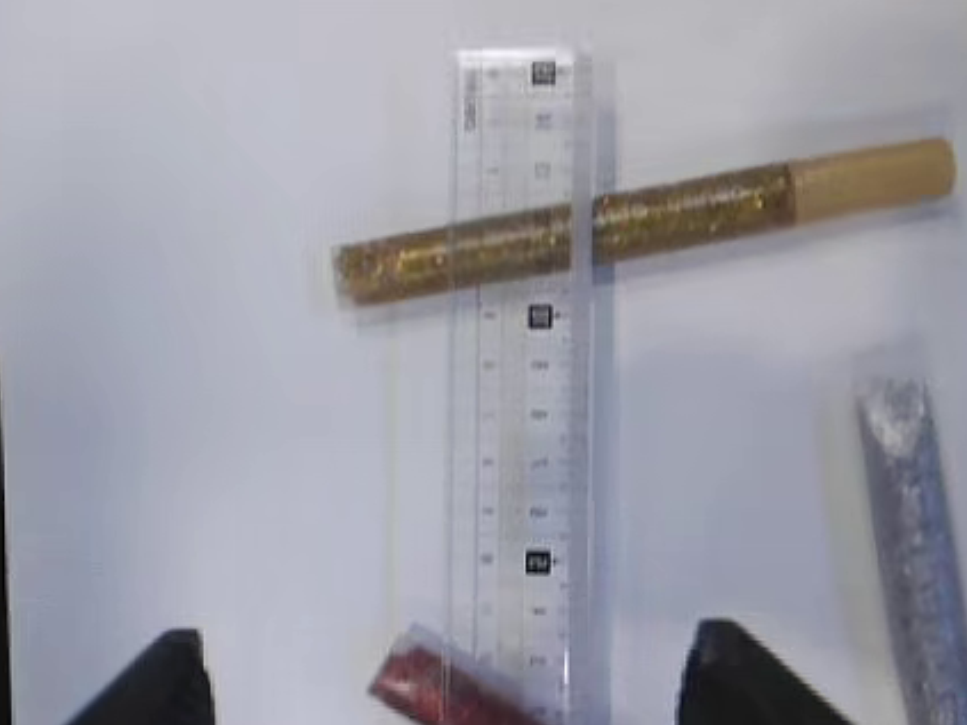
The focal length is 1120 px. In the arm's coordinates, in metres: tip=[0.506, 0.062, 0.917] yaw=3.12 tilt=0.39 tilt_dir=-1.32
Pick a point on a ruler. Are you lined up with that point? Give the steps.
Ruler: at (522, 428)
Going straight down, the gripper lands at: (491, 508)
Gap right in the image ≈ 0.007 m
Gap up in the image ≈ 0.018 m
Image right, in the arm's axes = (cos(yaw), sin(yaw)) = (cos(3.12), sin(3.12)) = (-1.000, 0.022)
Image up, in the arm's axes = (-sin(yaw), cos(yaw)) = (-0.022, -1.000)
Move = gap right × image right + gap up × image up = 0.007 × (-1.000, 0.022) + 0.018 × (-0.022, -1.000) = (-0.007, -0.018) m
New position = tip + move = (0.506, 0.062) + (-0.007, -0.018) = (0.499, 0.044) m
Length of the move = √((-0.007)² + (-0.018)²) = 0.019 m
Lined up (within 0.02 m)? 0.019 < 0.02, so yes
